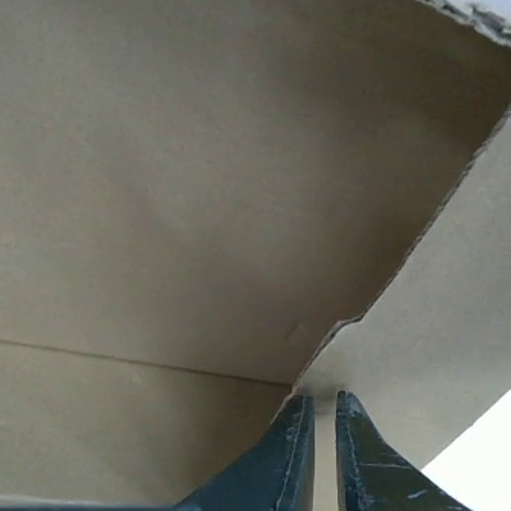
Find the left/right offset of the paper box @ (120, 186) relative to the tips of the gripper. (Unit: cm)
Probably 5.3 cm left.
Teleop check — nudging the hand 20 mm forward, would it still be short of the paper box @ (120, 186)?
yes
